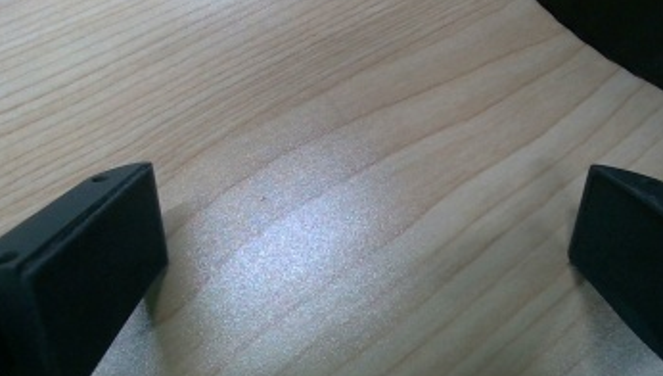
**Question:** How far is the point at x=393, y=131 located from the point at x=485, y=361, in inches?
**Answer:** 2.3 in.

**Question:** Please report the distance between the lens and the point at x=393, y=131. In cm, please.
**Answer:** 10.9 cm.

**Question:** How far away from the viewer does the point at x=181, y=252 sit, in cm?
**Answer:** 9.7 cm.

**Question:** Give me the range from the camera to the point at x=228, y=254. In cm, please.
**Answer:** 9.7 cm.

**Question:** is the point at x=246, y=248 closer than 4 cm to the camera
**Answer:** No.

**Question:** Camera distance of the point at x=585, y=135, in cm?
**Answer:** 10.8 cm.

